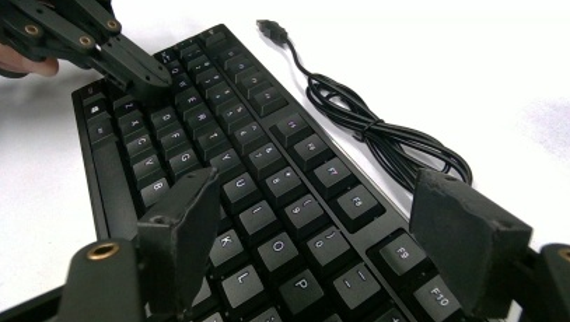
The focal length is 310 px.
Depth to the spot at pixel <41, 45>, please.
roughly 163 millimeters
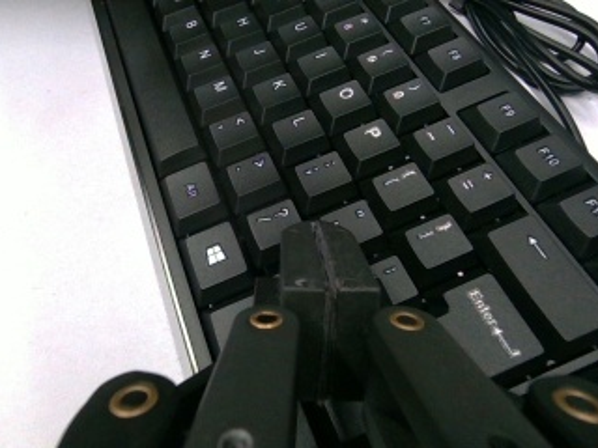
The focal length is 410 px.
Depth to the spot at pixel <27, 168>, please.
roughly 154 millimeters
